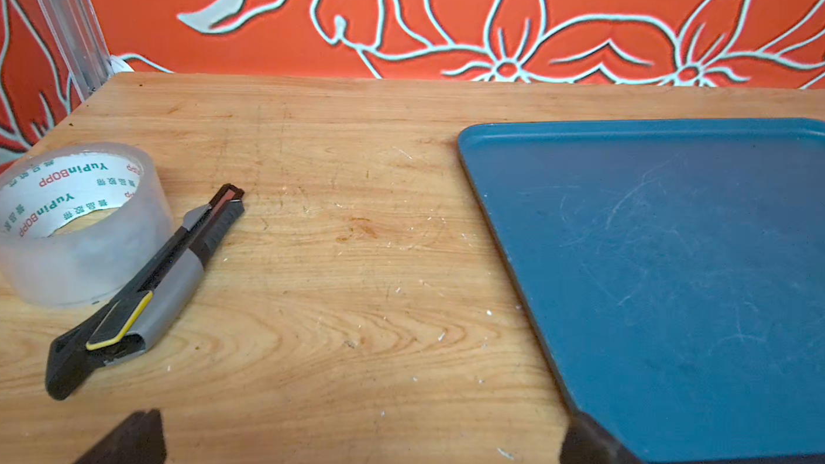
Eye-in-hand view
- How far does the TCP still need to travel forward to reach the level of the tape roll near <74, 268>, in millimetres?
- 106 mm.
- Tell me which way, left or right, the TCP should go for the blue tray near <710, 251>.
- Right.
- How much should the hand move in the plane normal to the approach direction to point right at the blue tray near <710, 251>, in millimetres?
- 224 mm to the right; 50 mm down.
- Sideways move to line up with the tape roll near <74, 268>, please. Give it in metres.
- 0.150 m to the left.
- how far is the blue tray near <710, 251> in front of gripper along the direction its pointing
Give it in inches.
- 6.0 in.
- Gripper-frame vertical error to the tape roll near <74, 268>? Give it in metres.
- 0.030 m down.
